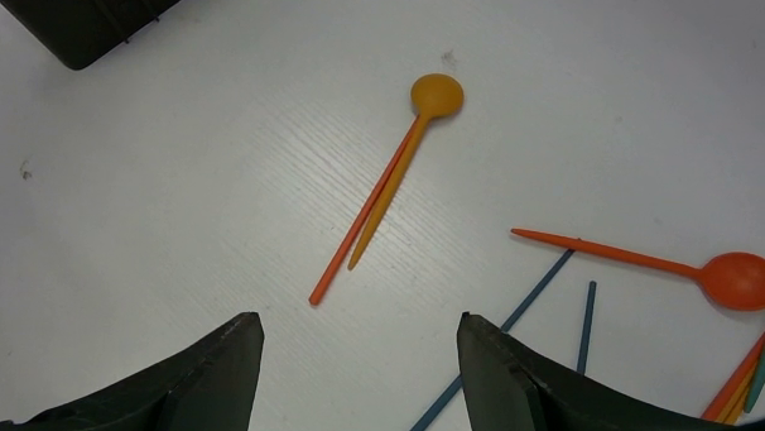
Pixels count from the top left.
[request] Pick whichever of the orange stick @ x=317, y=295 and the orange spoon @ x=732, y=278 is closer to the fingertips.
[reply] the orange stick
